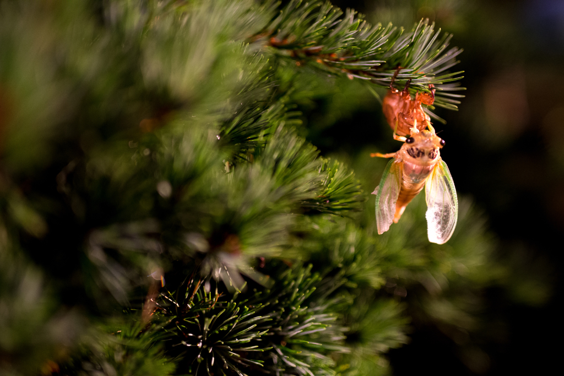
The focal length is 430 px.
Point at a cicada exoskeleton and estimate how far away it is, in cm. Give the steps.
Location: (406, 109)
Edges: (392, 77), (418, 130)
Span in the image = √((418 − 392)² + (130 − 77)²) = 59 px
Actual span ≈ 1.9 cm
Distance = focal length × actual span / span in the image = 430 × 1.9 / 59 = 13.8 cm
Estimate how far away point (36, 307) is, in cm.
8.7
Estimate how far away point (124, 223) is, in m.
0.09
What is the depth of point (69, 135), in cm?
8.9
